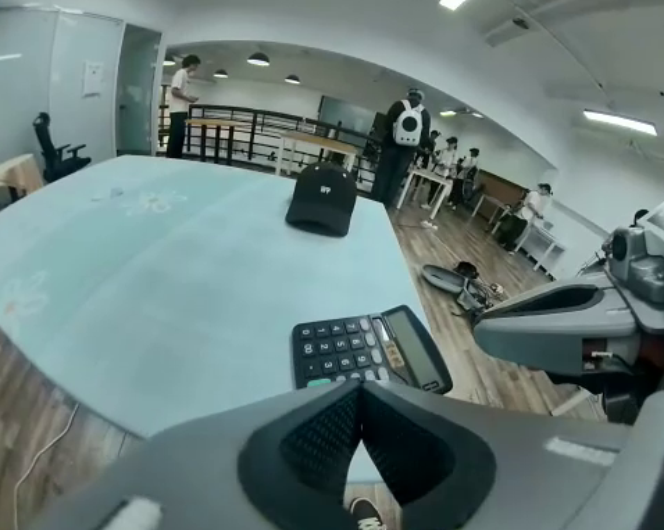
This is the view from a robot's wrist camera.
Input: By what amount is the spot at 521,397 deeper than the spot at 364,219 (cm)?
Output: The spot at 521,397 is 37.5 cm farther back.
Input: Find the distance between the spot at 334,308 and the camera. (in cm)
Output: About 27.9 cm.
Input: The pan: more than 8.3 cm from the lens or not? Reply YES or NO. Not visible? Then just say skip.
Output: skip
